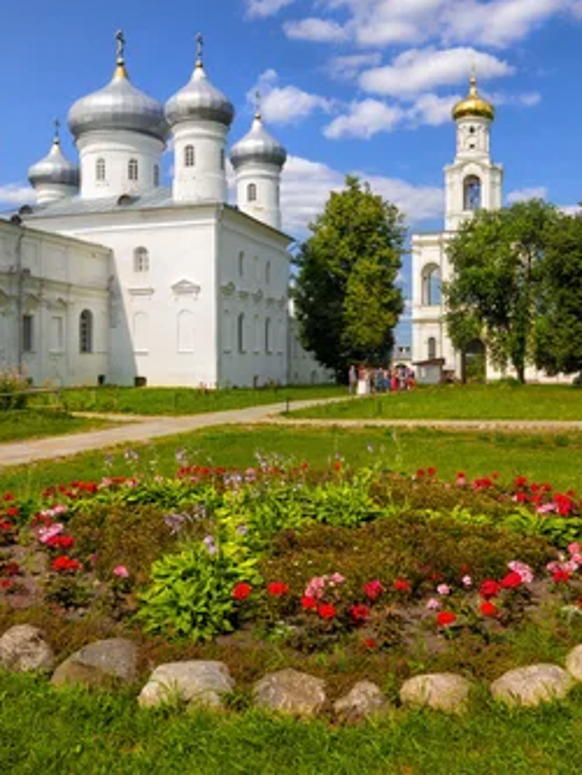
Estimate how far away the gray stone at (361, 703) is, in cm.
401.2
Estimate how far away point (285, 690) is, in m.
4.090
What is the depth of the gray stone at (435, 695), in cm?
409.8
